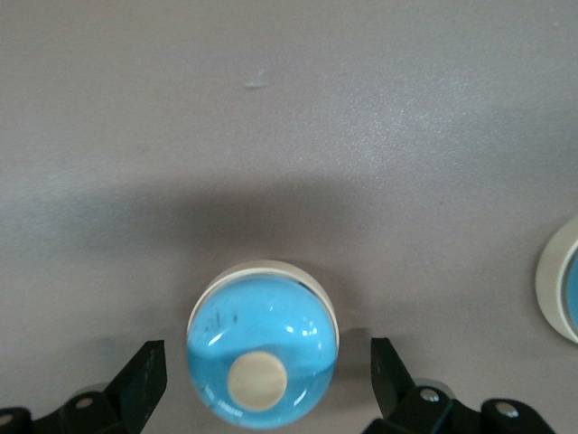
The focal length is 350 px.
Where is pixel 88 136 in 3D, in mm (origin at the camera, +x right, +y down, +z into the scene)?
(-86, -35, 148)

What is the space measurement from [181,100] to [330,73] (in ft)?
0.206

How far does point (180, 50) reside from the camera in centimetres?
14.3

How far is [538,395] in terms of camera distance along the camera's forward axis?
15.4 centimetres

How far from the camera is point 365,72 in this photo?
5.56 inches

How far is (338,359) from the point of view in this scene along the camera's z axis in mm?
155

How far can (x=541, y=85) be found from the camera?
14.0cm

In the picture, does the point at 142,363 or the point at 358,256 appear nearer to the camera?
the point at 142,363

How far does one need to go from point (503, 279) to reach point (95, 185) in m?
0.180

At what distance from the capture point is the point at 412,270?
150 millimetres

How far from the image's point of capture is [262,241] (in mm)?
151

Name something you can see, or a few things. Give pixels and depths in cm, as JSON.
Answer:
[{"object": "bell", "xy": [263, 348], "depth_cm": 11.6}]

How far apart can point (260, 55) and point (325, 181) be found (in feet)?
0.189

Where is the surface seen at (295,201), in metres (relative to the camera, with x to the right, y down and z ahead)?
(0.002, -0.007, 0.148)

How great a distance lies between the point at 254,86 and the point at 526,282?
14.2 cm

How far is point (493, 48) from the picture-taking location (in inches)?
5.46

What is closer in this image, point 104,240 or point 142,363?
point 142,363
